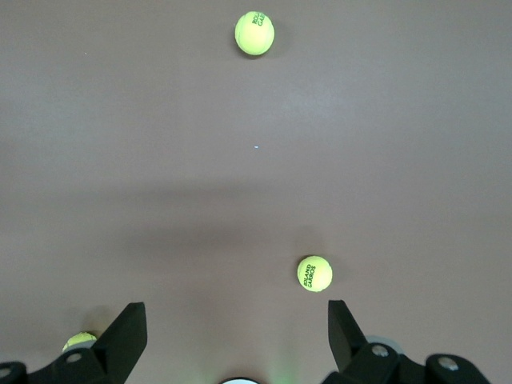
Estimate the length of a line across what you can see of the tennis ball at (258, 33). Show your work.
Actual size ≈ 6.7 cm
Edges: (234, 33), (274, 33)
Size in the image = 274 - 234 = 40 px
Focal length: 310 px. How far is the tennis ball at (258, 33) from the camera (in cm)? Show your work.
Distance from the camera = focal length * actual size / size in the image = 310 * 6.7 / 40 = 51.9 cm
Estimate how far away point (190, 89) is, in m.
0.59
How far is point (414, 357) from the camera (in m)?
0.69
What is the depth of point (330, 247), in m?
0.64
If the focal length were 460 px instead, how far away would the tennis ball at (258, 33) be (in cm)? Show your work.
Distance from the camera = focal length * actual size / size in the image = 460 * 6.7 / 40 = 77.0 cm
